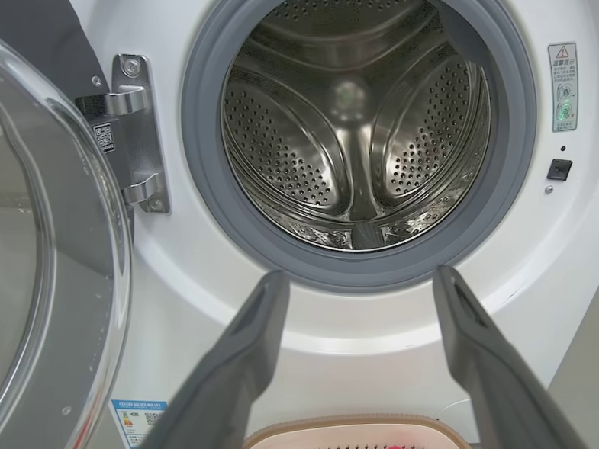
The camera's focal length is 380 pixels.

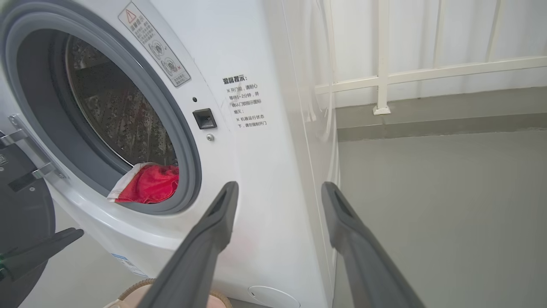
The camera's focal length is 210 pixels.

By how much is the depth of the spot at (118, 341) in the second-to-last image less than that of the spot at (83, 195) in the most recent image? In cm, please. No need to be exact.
20 centimeters.

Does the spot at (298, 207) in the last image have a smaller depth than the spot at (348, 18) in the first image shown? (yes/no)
Yes.

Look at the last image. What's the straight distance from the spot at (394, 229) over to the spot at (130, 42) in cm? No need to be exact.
68 centimeters.

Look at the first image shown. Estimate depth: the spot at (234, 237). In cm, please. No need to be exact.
40 centimeters.

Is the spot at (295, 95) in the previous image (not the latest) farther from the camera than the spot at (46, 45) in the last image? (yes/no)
Yes.

